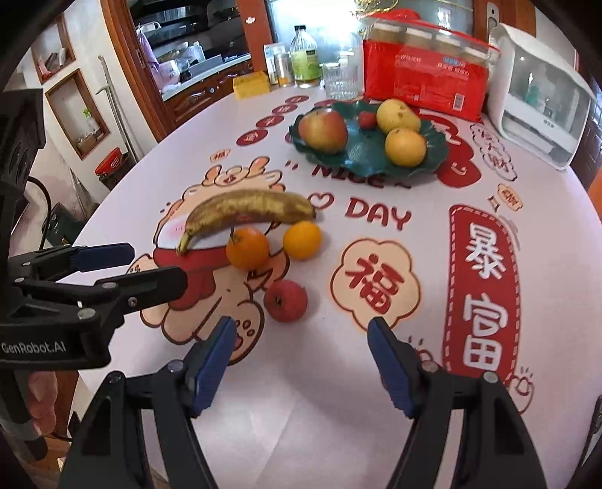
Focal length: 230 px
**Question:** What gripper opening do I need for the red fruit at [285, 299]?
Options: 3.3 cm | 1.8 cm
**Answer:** 3.3 cm

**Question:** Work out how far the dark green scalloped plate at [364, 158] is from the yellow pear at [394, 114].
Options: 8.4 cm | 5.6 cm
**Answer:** 8.4 cm

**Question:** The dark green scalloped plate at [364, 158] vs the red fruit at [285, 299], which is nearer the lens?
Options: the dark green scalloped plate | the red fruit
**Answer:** the red fruit

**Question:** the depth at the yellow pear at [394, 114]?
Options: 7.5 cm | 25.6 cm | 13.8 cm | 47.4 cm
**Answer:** 25.6 cm

